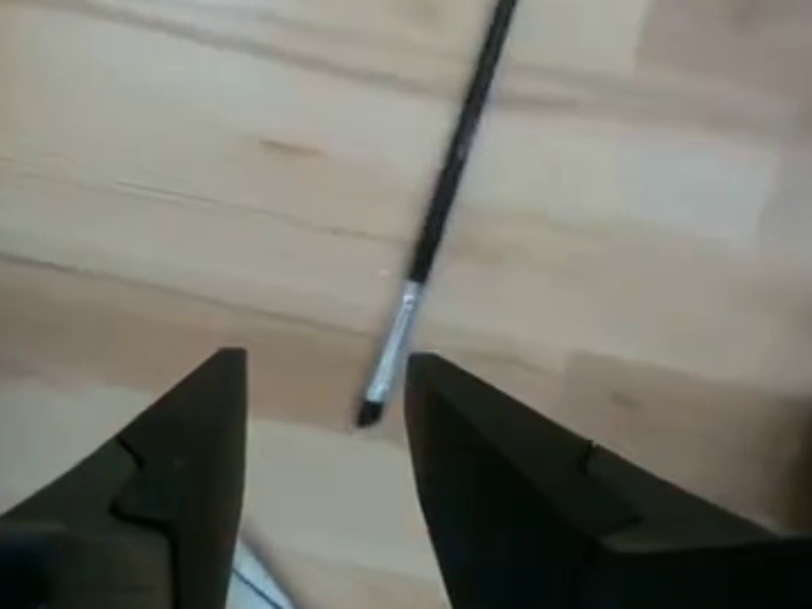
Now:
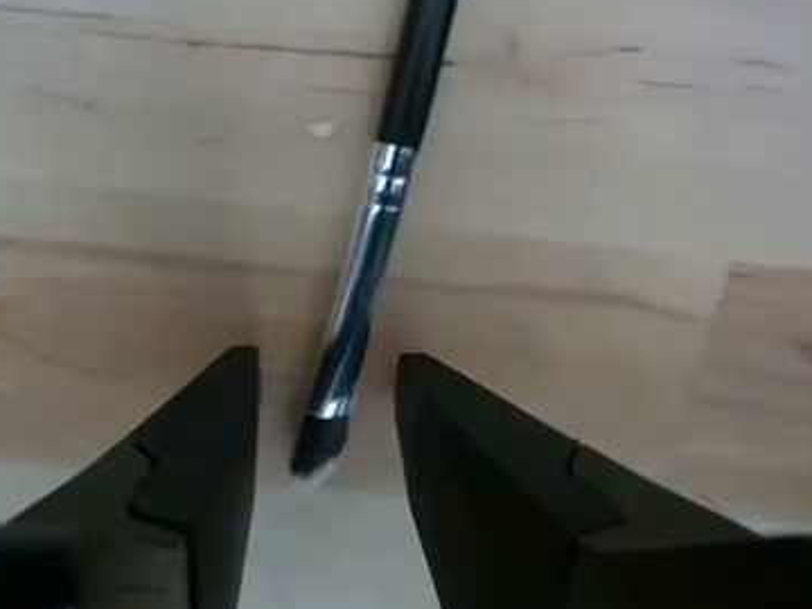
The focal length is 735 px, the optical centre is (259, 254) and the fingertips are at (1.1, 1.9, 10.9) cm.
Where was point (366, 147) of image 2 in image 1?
[402, 282]
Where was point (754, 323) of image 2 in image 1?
[587, 381]
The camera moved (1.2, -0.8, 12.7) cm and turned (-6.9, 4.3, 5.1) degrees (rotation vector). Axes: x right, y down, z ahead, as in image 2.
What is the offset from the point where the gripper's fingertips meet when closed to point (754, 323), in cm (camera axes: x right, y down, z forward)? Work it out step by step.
Same point in image 1: (587, 381)
Lens distortion: small
Without the rotation = (587, 381) rotated by (6.9, -4.3, -5.1) degrees = (525, 263)
Parallax in x = 525 - 754 = -229 px
Pixels from centre = 525 - 259 = 266 px
Depth = (focal length * move right - pixels from centre * move ahead) / parallax = (735 * 1.2 - 266 * 12.7) / (-229) = (882 - 3378.2) / (-229) = -2496.2 / (-229) = 10.9 cm
Right of the camera = (x - centre x) * depth / focal length = (754 - 259) * 10.9 / 735 = 7.3 cm
Down from the camera = (y - centre y) * depth / focal length = (323 - 254) * 10.9 / 735 = 1.0 cm
Offset = (right, down, depth) - fingertips = (7.3, 1.0, 10.9) - (1.1, 1.9, 10.9) = (6.2, -0.9, 0.0) cm
Between the fingers? no
